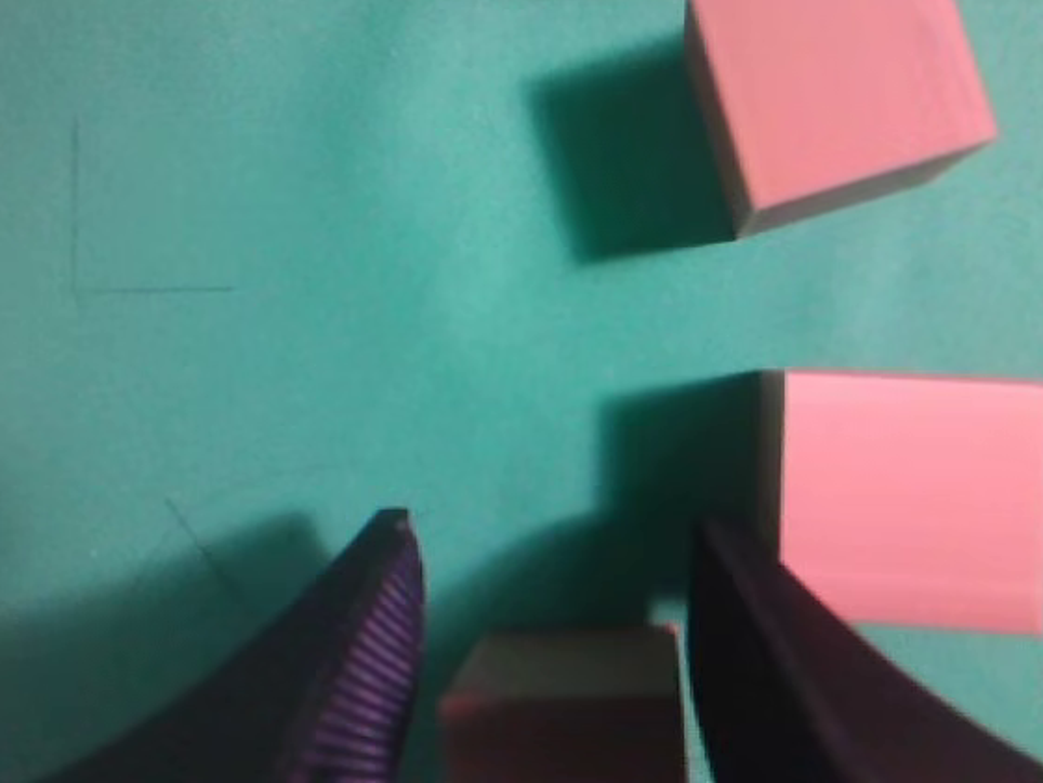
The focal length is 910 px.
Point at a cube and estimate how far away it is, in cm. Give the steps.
Pixel: (566, 698)
Edges: (441, 717), (681, 702)
Size in pixels = √((681 - 441)² + (717 - 702)²) = 240 px
Actual size ≈ 2.8 cm
Depth = focal length × actual size / size in pixels = 910 × 2.8 / 240 = 10.6 cm
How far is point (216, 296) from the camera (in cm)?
15.0
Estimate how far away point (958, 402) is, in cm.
10.9
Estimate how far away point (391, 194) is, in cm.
14.7
